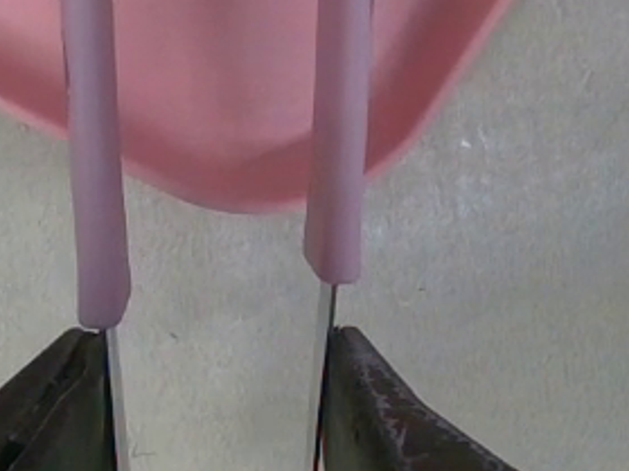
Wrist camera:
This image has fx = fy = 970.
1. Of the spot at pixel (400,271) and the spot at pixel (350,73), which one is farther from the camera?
the spot at pixel (400,271)
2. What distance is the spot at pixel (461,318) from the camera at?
21.1 cm
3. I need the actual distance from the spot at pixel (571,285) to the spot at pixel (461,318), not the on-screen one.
2.5 cm
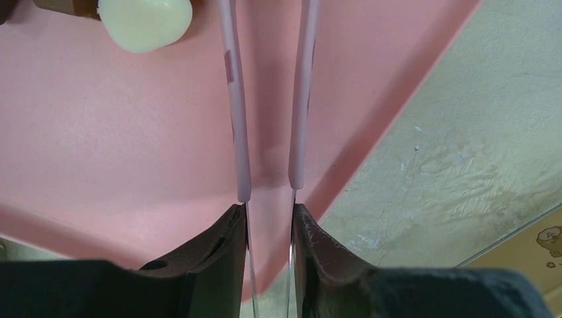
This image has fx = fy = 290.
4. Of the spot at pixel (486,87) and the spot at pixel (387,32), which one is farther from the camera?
the spot at pixel (486,87)
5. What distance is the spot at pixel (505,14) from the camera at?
15.6 cm
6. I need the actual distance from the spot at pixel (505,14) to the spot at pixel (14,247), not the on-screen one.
30.1 cm
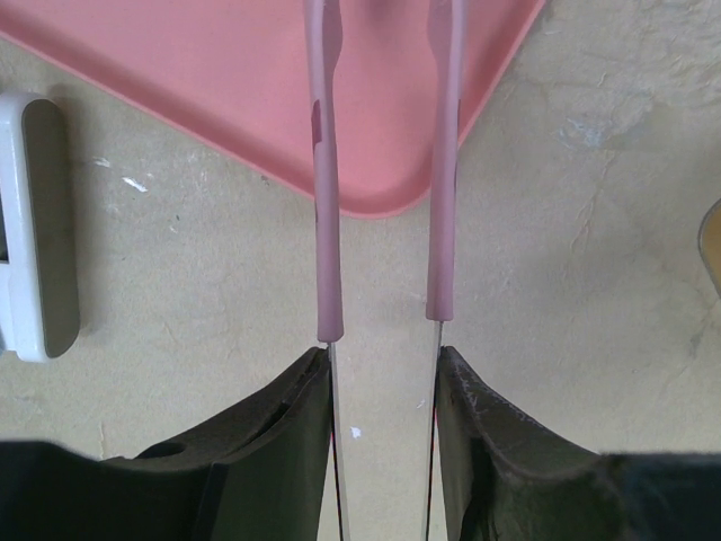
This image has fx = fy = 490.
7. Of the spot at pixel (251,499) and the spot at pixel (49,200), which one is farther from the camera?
the spot at pixel (49,200)
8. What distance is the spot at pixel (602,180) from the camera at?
21.2 cm
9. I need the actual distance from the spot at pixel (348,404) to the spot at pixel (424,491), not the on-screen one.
7.3 cm
